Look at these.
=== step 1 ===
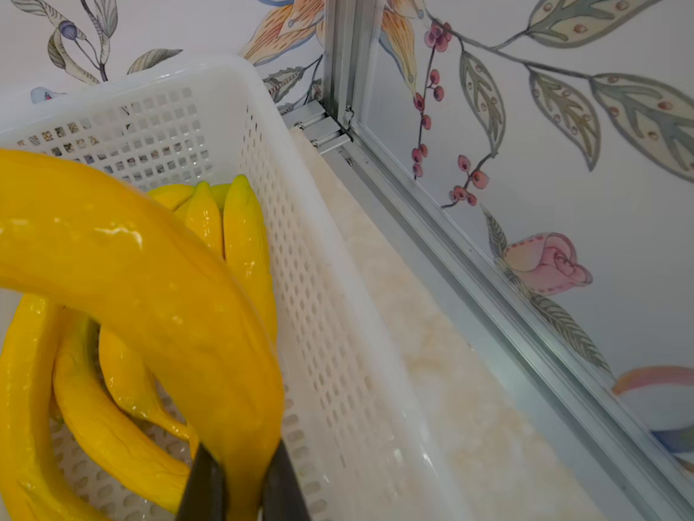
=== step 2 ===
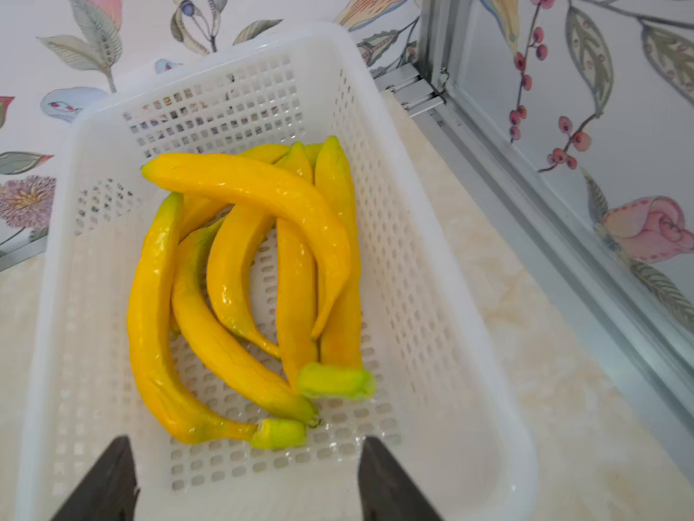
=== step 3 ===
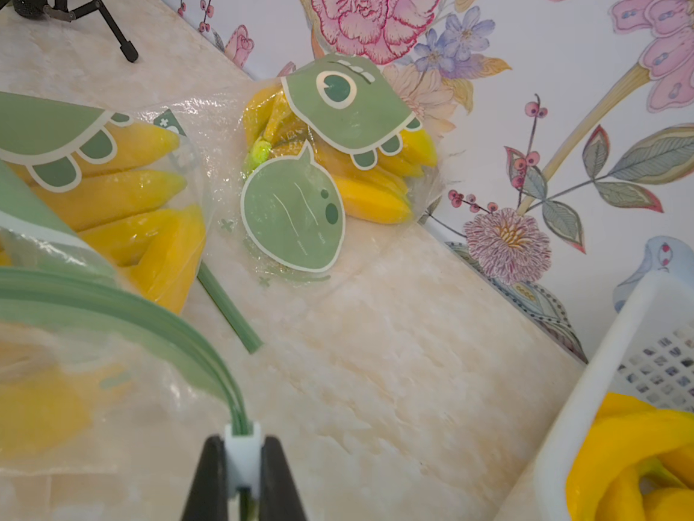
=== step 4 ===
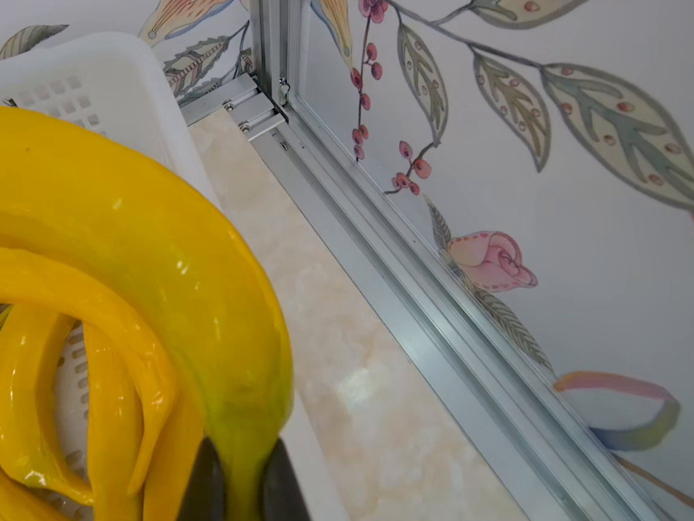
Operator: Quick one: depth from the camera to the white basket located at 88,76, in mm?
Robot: 220 millimetres.
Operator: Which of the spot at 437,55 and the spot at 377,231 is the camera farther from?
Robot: The spot at 377,231 is more distant.
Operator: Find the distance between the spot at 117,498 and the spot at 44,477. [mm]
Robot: Roughly 53 millimetres.
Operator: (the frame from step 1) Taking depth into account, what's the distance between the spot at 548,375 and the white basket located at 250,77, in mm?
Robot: Estimated: 300 millimetres.
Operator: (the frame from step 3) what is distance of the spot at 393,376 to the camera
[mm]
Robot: Roughly 357 millimetres.
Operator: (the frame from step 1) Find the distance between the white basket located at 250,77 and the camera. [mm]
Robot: I'd say 283 millimetres.
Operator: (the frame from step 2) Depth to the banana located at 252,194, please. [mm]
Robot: 295 millimetres.
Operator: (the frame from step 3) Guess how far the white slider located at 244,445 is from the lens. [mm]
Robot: Looks like 88 millimetres.
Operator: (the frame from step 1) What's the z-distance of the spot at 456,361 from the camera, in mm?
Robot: Maybe 309 millimetres.
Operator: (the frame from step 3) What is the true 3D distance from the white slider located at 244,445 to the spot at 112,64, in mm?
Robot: ~504 millimetres
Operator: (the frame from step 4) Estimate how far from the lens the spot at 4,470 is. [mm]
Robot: Depth: 186 millimetres.
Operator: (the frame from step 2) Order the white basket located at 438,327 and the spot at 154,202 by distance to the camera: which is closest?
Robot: The closer one is the white basket located at 438,327.
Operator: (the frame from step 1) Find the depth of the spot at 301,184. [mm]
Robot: Roughly 237 millimetres from the viewpoint.
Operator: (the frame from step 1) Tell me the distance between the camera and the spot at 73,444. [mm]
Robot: 244 millimetres from the camera.
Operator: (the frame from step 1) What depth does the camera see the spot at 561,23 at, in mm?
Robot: The camera is 263 millimetres from the spot at 561,23.
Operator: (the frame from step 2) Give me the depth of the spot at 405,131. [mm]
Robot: The depth is 418 millimetres.
